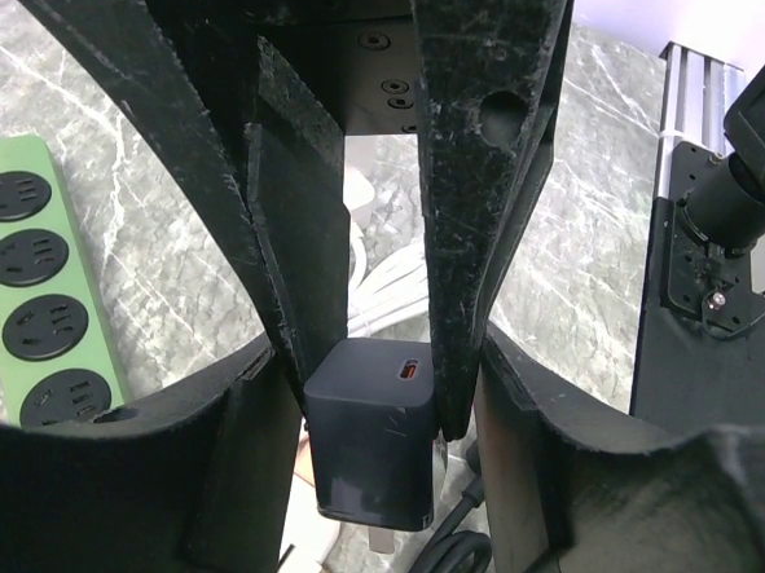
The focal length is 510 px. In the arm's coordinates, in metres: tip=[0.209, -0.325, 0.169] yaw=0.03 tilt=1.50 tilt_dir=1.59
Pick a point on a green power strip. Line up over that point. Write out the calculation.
Green power strip: at (61, 374)
Spot straight below the gripper: (346, 460)
Gap right in the image ≈ -0.141 m
Gap up in the image ≈ 0.022 m
Image right, in the arm's axes = (cos(yaw), sin(yaw)) = (cos(0.03), sin(0.03)) = (1.000, 0.030)
Image up, in the arm's axes = (-sin(yaw), cos(yaw)) = (-0.030, 1.000)
Move = gap right × image right + gap up × image up = -0.141 × (1.000, 0.030) + 0.022 × (-0.030, 1.000) = (-0.142, 0.018) m
Goal = tip + move = (0.209, -0.325) + (-0.142, 0.018) = (0.067, -0.307) m
Length of the move = √((-0.142)² + 0.018²) = 0.143 m
Lined up before the move (within 0.02 m)? 0.143 ≥ 0.02, so no
